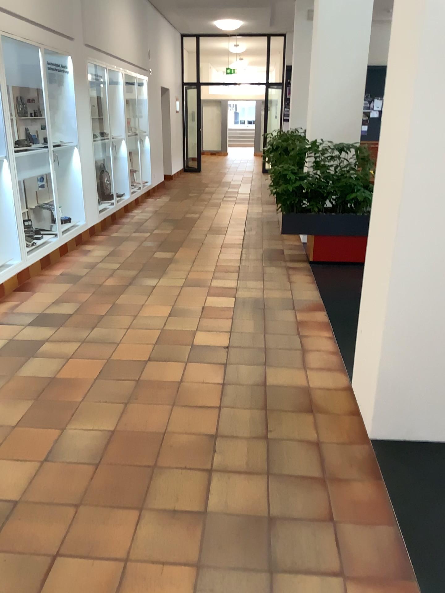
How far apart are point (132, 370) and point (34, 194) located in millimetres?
2551

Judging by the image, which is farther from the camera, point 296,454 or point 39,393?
point 39,393

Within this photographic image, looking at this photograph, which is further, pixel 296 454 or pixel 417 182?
pixel 296 454

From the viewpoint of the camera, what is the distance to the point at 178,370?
308 cm

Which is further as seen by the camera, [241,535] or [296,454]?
[296,454]

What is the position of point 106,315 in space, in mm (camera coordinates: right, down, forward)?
(-921, 201, 3949)

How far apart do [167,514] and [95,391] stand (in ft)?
3.47

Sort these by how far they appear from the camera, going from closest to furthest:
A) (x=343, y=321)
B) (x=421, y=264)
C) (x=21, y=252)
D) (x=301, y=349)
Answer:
(x=421, y=264)
(x=301, y=349)
(x=343, y=321)
(x=21, y=252)

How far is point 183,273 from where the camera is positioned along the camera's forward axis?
16.3ft

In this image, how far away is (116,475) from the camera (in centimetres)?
216

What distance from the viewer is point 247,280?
478cm

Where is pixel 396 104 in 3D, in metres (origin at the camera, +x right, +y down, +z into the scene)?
(0.75, -0.80, 2.12)

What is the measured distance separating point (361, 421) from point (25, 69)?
4.09m

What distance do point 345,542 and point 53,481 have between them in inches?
48.0

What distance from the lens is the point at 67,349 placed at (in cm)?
334

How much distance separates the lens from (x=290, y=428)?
2514 millimetres

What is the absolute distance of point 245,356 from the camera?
328cm

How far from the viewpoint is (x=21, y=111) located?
14.4 ft

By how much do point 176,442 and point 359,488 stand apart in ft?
2.83

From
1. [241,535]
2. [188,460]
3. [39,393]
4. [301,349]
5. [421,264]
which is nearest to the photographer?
[241,535]

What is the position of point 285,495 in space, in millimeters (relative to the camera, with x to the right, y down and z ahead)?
(266, 861, 2062)

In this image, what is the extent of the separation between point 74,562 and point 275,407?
130 centimetres

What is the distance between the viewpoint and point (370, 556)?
1.78 metres
